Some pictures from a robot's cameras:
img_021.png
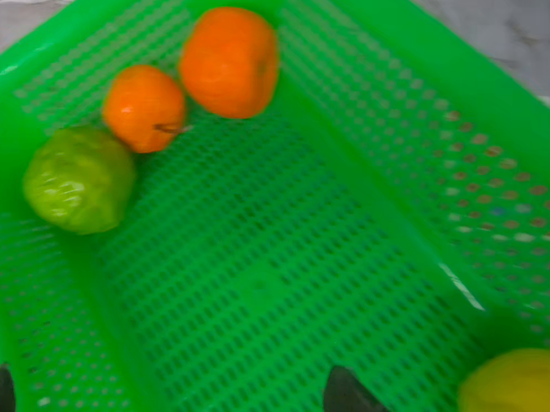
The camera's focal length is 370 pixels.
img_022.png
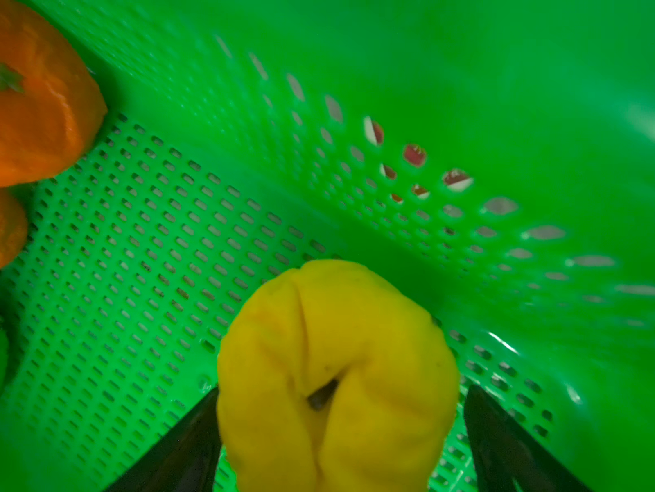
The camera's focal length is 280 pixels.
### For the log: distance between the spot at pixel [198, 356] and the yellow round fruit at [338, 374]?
around 93 millimeters

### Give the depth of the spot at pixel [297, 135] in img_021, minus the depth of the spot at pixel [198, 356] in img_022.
142 millimeters

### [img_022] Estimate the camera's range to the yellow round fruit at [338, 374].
around 77 millimeters

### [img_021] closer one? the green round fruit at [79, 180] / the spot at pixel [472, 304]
the green round fruit at [79, 180]

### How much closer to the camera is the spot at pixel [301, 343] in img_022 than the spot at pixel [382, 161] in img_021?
183 millimeters

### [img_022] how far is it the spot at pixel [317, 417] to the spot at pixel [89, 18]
around 136 millimeters

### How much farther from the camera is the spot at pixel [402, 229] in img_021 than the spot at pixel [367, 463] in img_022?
199 millimeters

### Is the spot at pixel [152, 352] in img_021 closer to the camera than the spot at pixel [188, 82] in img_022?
nope

